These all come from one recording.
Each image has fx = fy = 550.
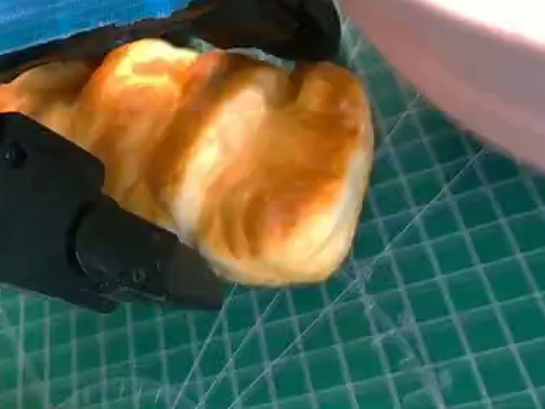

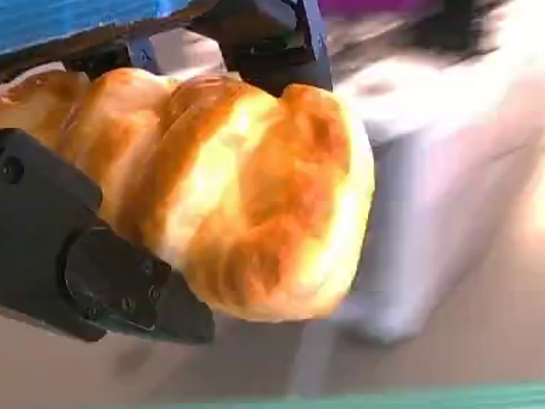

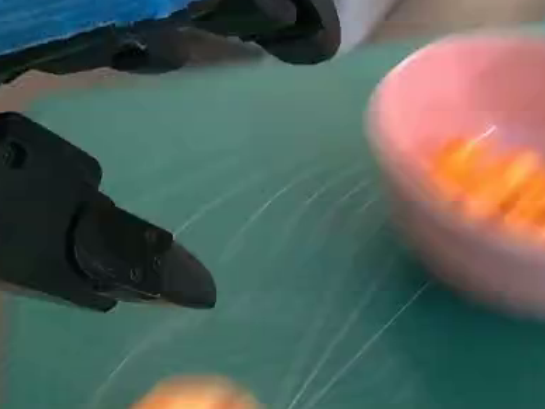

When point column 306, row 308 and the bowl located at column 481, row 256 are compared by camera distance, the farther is point column 306, row 308.
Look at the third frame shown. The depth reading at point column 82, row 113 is 46 centimeters.
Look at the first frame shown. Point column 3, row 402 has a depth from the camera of 16 centimeters.
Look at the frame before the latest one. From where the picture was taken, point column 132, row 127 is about 13 centimeters away.
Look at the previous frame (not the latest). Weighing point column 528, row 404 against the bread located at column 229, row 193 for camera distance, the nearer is the bread located at column 229, row 193.
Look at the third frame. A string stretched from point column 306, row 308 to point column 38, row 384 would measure 16 centimeters.
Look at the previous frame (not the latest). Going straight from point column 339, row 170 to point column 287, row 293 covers 3 centimeters.
